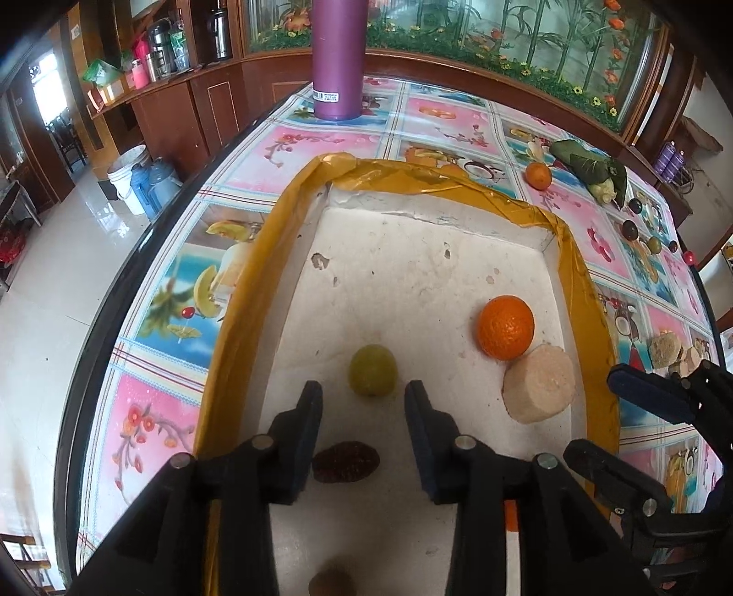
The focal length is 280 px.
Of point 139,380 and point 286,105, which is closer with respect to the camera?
point 139,380

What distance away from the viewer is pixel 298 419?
9.0 cm

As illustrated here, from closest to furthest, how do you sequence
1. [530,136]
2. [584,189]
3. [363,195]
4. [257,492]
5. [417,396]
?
[257,492]
[417,396]
[363,195]
[584,189]
[530,136]

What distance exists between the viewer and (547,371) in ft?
0.378

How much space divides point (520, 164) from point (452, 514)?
1.158 ft

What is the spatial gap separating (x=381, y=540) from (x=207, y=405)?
98 millimetres

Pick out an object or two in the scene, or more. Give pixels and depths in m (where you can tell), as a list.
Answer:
- foam tray (242,293): 0.105 m
- white plastic bucket (125,176)
- tall purple insulated flask (337,60)
- green fruit (372,370): 0.132 m

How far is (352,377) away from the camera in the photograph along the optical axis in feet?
0.444

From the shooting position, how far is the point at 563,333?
0.154 metres

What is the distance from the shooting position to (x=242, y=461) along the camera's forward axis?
6.7 cm

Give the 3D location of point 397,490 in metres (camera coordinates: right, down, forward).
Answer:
(0.017, 0.082, 0.113)

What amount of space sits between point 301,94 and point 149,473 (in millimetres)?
454

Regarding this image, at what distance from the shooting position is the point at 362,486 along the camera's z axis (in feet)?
0.373

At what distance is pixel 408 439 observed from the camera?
126 millimetres

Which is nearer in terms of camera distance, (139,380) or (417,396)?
(417,396)

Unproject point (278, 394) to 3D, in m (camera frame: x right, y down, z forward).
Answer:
(-0.041, 0.039, 0.131)

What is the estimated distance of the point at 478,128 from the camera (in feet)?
0.995

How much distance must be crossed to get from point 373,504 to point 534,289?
0.169 m
